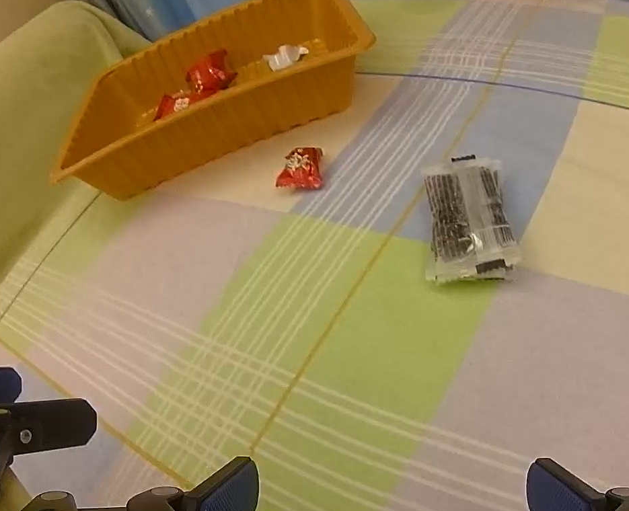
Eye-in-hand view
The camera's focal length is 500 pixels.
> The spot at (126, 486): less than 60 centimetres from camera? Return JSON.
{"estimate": true}
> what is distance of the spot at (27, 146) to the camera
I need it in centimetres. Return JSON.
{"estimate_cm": 111.4}
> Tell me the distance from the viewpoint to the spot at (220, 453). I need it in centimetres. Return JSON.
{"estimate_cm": 23.3}
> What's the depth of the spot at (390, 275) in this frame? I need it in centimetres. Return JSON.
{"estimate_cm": 27.1}
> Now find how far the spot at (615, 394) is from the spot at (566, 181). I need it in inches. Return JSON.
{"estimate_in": 5.6}
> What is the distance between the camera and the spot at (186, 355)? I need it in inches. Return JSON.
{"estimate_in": 11.1}
